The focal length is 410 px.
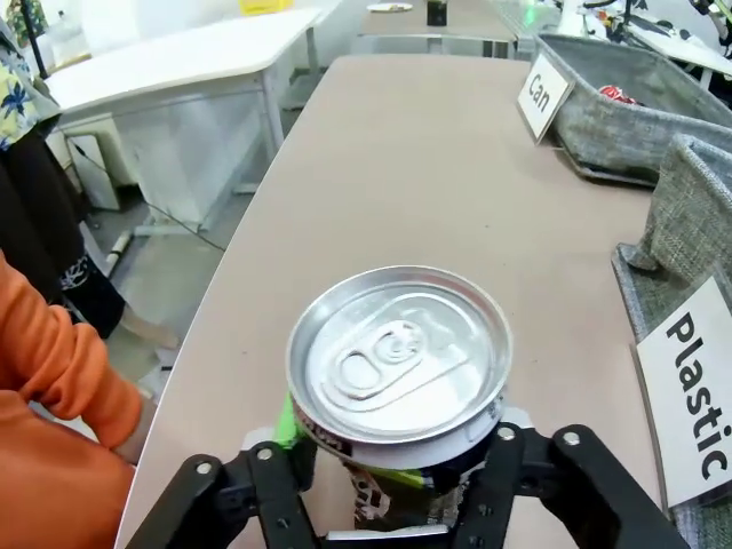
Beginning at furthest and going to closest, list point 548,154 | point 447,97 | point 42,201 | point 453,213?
point 42,201
point 447,97
point 548,154
point 453,213

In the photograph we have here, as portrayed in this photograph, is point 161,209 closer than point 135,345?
No

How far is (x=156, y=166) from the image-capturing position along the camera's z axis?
154.2 centimetres

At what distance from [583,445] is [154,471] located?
21.4 centimetres

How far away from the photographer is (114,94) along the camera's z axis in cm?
72.0

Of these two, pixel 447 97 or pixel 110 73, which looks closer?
pixel 447 97

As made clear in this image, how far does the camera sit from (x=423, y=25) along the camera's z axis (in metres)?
1.385

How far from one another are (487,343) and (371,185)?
280 mm

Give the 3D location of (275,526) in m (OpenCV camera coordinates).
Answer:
(-0.019, 0.051, 0.075)

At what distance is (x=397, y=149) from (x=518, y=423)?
1.137 feet

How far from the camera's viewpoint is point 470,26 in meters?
1.359

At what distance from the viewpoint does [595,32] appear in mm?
1229

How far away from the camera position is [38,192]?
704 mm

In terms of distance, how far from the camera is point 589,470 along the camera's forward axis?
8.2 centimetres

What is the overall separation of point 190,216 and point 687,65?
2.346 m

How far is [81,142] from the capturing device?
1.618 meters

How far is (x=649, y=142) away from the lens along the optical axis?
312 mm

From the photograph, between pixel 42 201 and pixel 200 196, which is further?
pixel 200 196

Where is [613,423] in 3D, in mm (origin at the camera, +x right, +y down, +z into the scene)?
(140, 81, 197)

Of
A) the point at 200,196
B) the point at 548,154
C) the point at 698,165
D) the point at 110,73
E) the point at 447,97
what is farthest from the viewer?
the point at 200,196

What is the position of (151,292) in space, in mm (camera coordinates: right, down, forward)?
(-879, 47, 1545)

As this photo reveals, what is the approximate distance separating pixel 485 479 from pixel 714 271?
0.626ft

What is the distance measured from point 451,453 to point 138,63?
118.2 cm
